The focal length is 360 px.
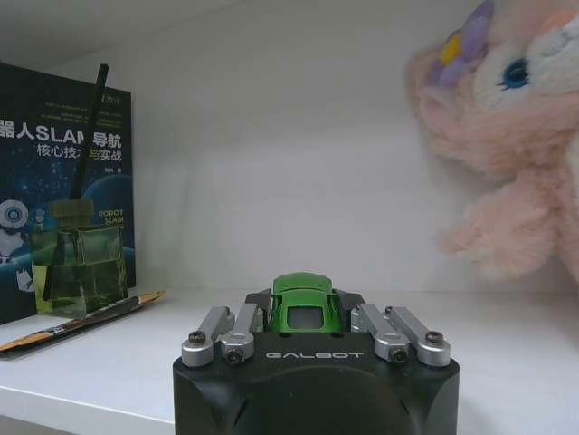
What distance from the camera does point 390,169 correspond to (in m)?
0.364

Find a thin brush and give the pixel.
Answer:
(89, 319)

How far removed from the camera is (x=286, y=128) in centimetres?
40.4

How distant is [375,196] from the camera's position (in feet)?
1.223

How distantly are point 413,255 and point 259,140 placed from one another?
0.710 ft

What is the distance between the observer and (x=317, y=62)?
0.382 m

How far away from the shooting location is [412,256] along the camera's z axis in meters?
0.365

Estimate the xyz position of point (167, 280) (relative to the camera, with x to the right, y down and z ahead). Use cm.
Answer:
(-16.3, 8.3, 48.6)

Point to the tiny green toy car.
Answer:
[305, 304]

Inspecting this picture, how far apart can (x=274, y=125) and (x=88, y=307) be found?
27.6 centimetres

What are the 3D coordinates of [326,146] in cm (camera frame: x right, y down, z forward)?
(4.4, -8.1, 38.8)

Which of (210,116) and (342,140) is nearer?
(342,140)

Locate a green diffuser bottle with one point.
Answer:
(77,263)

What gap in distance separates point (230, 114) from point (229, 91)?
0.028m

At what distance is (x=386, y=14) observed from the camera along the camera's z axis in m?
0.349

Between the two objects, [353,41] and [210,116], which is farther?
[210,116]

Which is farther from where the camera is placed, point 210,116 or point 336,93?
point 210,116

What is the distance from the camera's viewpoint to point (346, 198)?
1.263ft

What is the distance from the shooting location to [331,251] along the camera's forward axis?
0.395 meters

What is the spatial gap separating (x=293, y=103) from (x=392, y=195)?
0.491ft
